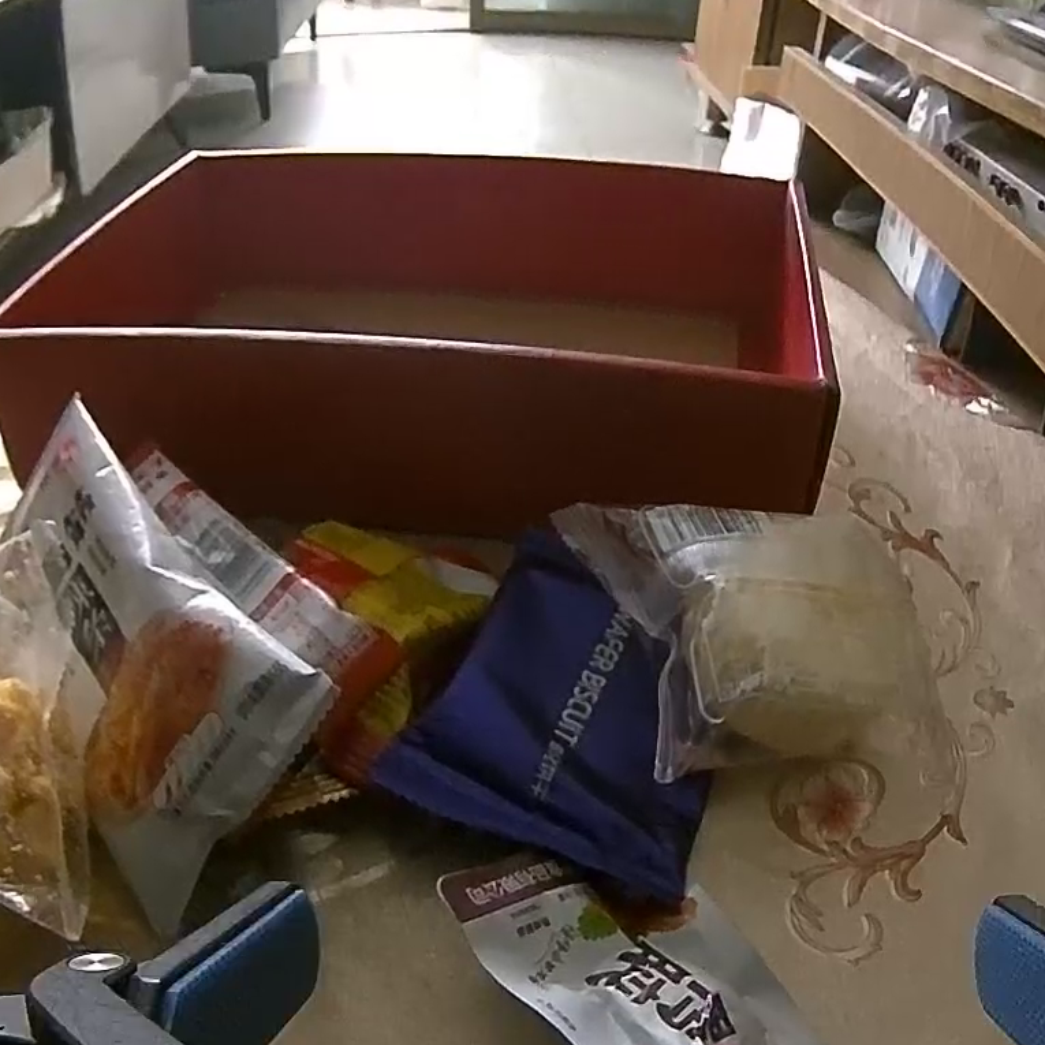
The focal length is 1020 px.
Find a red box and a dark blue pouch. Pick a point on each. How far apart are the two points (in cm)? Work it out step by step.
Red box: at (385, 340), depth ≈ 26.3 cm
Dark blue pouch: at (537, 747), depth ≈ 24.0 cm
Difference in the image plane ≈ 11.8 cm
Depth difference = 26.3 − 24.0 = 2.3 cm
Total distance = √(difference in the image plane² + depth difference²) = √(11.8² + 2.3²) = 12.0 cm
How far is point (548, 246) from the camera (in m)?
0.41
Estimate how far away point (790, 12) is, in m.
1.13
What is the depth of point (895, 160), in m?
0.64
